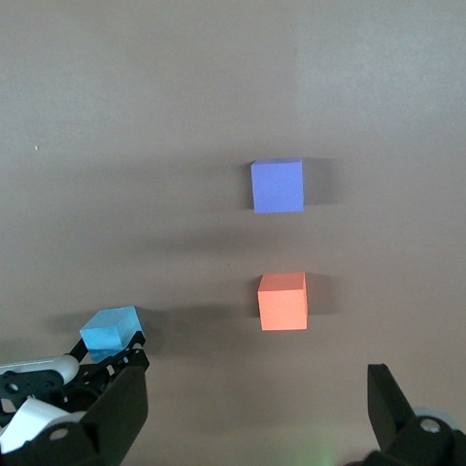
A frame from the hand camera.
Query: Are your fingers closer to the blue block at (x=110, y=331) or the purple block at (x=277, y=185)?
Result: The purple block.
Query: For alignment with the orange block at (x=282, y=302), is a rightward move of the end effector required?
Result: Yes.
Query: Would the orange block at (x=282, y=302) remain out ahead of the end effector after it moves 200 millimetres forward?
Result: Yes.
